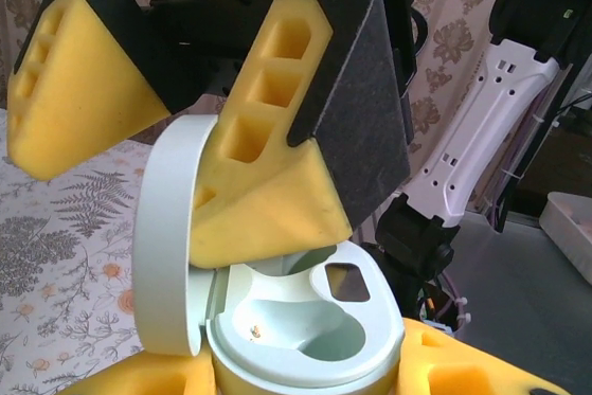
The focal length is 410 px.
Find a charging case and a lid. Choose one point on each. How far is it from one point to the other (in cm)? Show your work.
Charging case: pixel (301, 329), depth ≈ 8.2 cm
Lid: pixel (169, 321), depth ≈ 6.8 cm
Gap across the image ≈ 2.3 cm
Depth gap = 8.2 − 6.8 = 1.4 cm
Straight-line distance = √(gap across the image² + depth gap²) = √(2.3² + 1.4²) = 2.7 cm
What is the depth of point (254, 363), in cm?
6.7
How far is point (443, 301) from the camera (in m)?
0.575
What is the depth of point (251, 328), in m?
0.077
